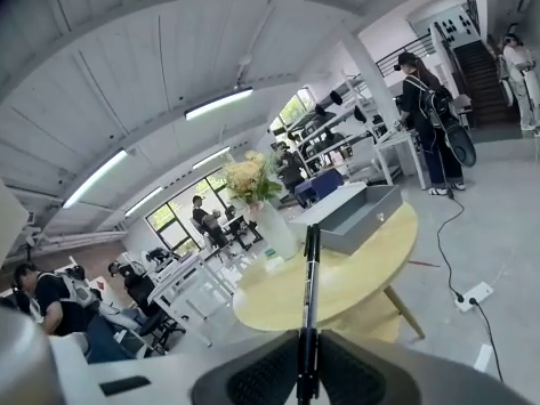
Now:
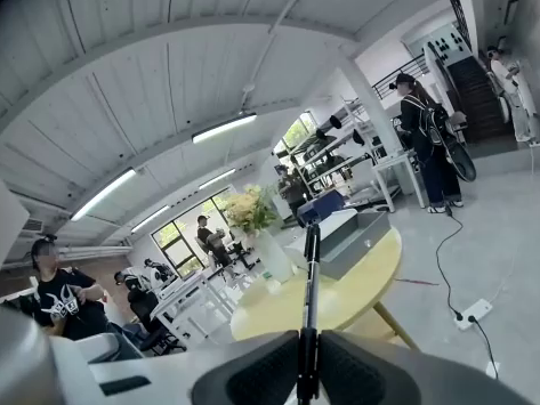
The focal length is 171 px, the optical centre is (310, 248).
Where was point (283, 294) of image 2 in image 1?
[286, 275]
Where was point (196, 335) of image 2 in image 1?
[195, 318]
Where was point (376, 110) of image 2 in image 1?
[378, 87]
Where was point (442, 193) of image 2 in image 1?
[444, 175]
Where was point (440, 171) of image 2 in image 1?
[441, 154]
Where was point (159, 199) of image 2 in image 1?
[152, 180]
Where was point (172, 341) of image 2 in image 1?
[171, 324]
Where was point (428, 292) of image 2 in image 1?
[429, 273]
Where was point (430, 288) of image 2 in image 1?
[432, 269]
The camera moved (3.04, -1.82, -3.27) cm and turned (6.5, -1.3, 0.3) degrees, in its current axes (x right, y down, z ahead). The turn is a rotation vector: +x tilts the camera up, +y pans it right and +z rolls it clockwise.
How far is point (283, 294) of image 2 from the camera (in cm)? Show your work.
Same point in image 1: (286, 275)
Lens distortion: small
Without the rotation = (286, 275) rotated by (-6.5, 1.3, -0.3) degrees = (290, 295)
Shift in x = 290 − 283 = 7 px, too small to triangulate
Depth by eye ≈ 47.8 cm
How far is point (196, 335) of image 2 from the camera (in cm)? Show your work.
Same point in image 1: (195, 318)
Lens distortion: too large to triangulate
Depth by eye ≈ 216.4 cm
